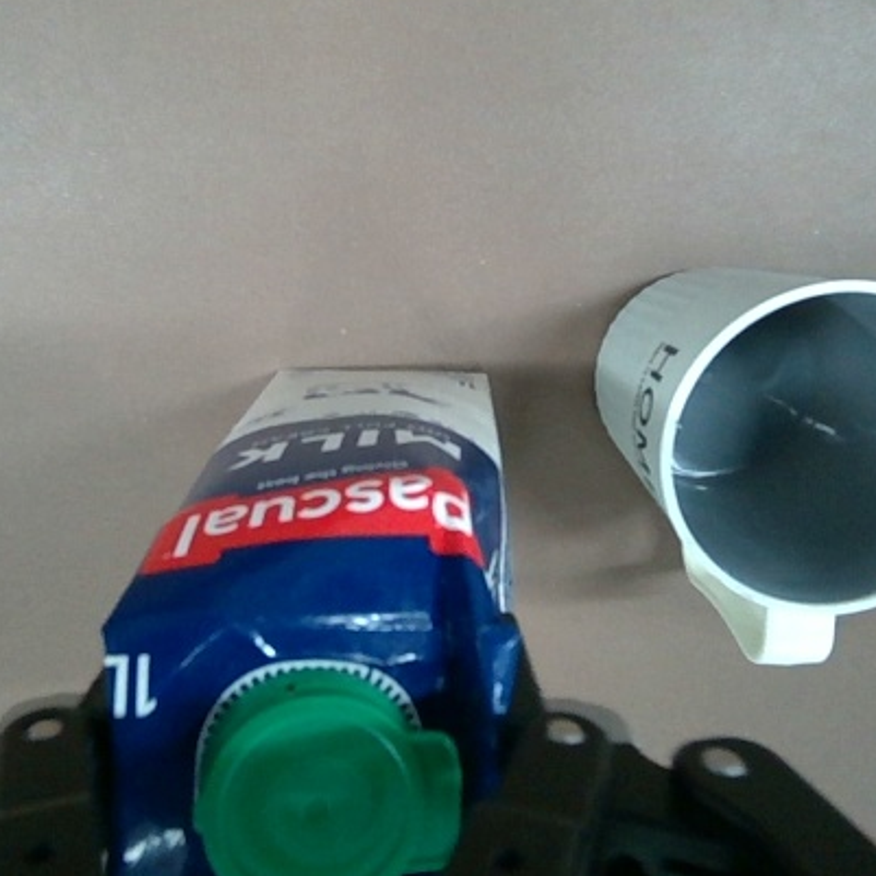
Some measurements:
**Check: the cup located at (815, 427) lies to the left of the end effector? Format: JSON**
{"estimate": false}

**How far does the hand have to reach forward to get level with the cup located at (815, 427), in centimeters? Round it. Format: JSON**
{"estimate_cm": 11}

